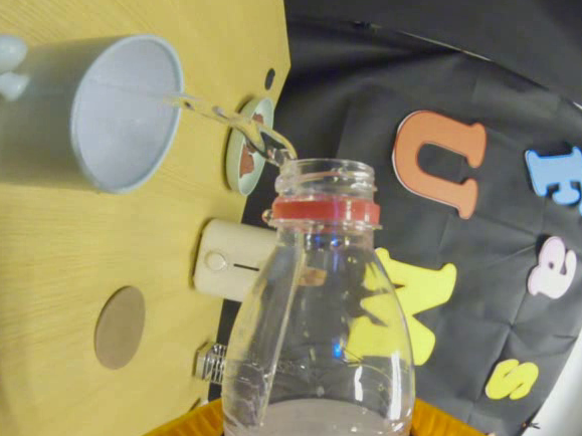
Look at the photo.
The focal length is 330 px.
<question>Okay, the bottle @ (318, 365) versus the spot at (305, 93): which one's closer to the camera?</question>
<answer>The bottle @ (318, 365)</answer>
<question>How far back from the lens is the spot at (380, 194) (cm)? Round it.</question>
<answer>85 cm</answer>
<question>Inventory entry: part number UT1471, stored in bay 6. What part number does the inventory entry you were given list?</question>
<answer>The part number listed is UT1471.</answer>
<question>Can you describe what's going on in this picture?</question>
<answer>Clear liquid is being poured from a see-through bottle into a pale cup above a wooden surface, with colourful letters on a dark backdrop.</answer>
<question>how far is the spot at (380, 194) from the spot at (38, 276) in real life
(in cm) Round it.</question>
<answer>80 cm</answer>
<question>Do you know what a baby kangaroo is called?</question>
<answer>A joey</answer>
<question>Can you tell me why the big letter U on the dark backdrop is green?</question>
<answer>The letter U on the dark backdrop is actually orange, not green.</answer>
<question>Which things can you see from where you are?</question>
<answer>Bottle, cup, round brown disc, small dish, slotted white object, colourful letters, wooden surface</answer>
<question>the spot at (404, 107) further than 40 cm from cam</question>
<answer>Yep</answer>
